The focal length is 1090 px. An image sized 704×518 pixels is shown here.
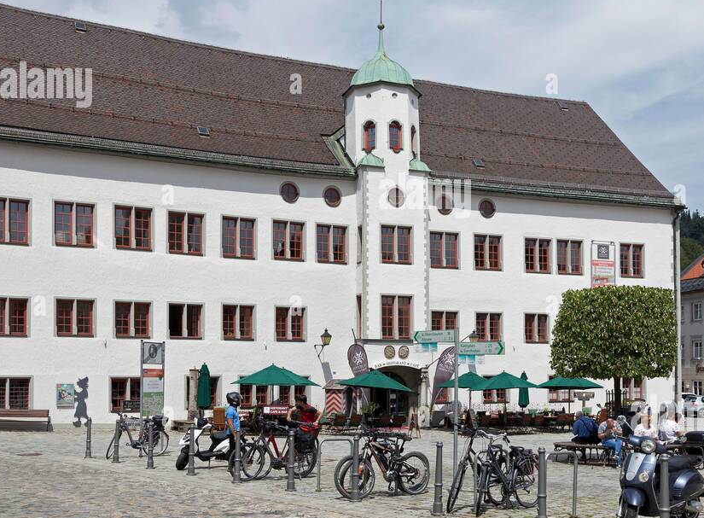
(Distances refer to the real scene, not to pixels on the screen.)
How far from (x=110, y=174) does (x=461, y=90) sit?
62.9ft

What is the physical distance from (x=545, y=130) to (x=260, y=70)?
13877 mm

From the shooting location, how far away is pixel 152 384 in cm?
3856

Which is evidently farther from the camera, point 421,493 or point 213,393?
point 213,393

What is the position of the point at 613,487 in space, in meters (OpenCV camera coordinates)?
(4.49, 3.93, 18.56)

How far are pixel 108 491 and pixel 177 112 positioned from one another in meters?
27.5

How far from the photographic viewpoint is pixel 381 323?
43178 mm

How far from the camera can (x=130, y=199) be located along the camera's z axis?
39707 millimetres

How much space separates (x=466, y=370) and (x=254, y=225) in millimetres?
10449

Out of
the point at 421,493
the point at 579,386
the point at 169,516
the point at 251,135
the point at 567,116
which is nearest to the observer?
the point at 169,516

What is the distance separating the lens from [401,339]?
43.4m

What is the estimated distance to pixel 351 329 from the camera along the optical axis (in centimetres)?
4342

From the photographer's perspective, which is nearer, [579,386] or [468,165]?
[579,386]

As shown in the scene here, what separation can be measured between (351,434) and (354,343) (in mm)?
20915

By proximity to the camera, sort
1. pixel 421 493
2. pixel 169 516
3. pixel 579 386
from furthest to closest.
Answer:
pixel 579 386 → pixel 421 493 → pixel 169 516

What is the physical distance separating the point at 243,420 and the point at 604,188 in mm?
25078

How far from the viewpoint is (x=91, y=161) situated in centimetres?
3913

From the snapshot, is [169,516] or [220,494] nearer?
[169,516]

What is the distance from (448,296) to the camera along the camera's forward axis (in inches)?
1762

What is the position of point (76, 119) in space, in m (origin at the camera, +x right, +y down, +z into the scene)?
(-9.89, -5.04, 39.93)

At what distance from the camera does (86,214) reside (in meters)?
39.0

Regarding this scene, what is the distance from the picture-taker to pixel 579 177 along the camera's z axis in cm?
4894

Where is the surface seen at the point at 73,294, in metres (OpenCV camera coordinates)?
(-9.53, 1.22, 38.29)
